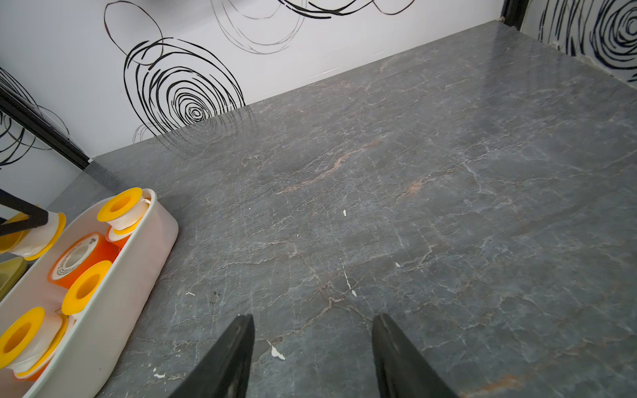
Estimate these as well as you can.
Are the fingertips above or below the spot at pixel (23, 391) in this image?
above
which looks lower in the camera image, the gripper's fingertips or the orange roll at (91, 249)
the gripper's fingertips
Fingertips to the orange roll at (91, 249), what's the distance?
13.6in
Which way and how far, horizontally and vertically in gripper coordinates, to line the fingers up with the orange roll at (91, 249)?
left by 11.3in and down by 3.8in
